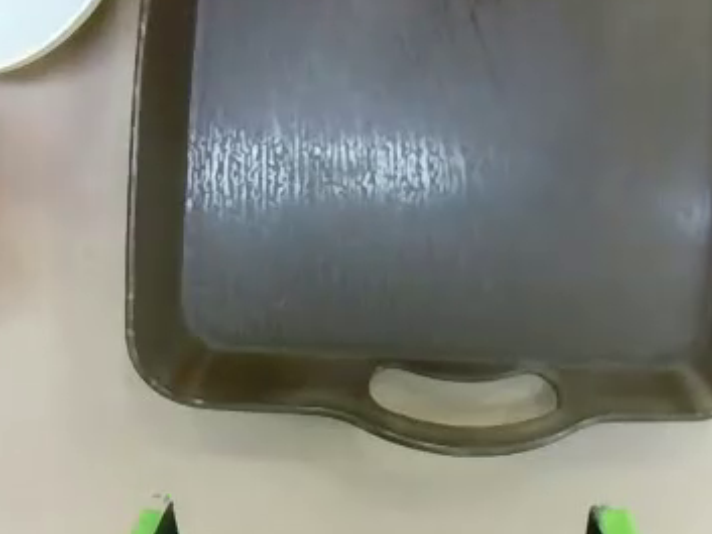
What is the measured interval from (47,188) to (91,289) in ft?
0.159

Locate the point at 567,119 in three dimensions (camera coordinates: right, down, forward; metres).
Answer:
(0.093, -0.066, 0.311)

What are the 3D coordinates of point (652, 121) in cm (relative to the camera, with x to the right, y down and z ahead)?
(13.5, -6.8, 31.4)

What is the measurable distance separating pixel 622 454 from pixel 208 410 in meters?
0.201

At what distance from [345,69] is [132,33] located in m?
0.093

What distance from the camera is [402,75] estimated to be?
0.994 feet

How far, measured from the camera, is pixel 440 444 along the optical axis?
293 millimetres

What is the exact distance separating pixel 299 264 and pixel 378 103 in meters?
0.076

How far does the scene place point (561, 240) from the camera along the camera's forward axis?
1.045 ft

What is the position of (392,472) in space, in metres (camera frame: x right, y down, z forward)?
(0.017, 0.095, 0.329)

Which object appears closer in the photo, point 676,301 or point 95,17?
point 95,17

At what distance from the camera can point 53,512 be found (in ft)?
1.045

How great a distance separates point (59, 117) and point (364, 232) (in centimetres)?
14.2

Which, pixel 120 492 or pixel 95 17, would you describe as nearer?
pixel 95 17

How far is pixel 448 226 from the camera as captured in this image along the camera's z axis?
31.4 cm

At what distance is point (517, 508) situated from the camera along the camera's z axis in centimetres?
33.8

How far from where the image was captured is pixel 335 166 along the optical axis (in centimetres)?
30.6

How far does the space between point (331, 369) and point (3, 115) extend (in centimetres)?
18.4

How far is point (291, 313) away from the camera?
12.37 inches

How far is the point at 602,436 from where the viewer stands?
33.7 centimetres
